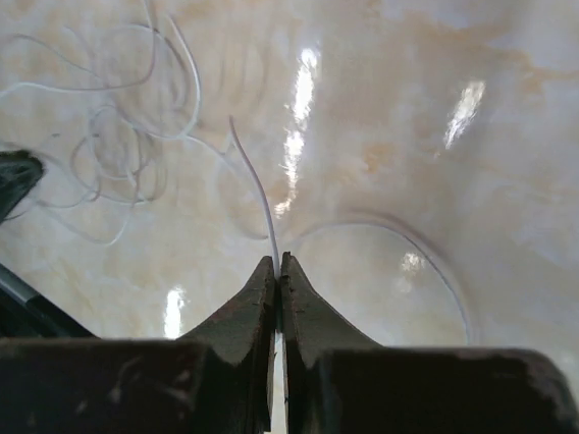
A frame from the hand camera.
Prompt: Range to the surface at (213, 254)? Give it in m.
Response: 0.229 m.

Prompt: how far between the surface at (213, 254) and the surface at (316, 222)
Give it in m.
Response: 0.072 m.

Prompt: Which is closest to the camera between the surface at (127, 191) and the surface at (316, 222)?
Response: The surface at (316, 222).

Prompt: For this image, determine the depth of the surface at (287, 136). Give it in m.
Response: 0.184 m.

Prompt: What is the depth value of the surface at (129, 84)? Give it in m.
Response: 0.228 m.

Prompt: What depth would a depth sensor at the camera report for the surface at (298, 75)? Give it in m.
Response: 0.174 m.

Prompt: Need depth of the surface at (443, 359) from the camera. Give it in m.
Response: 0.034 m.

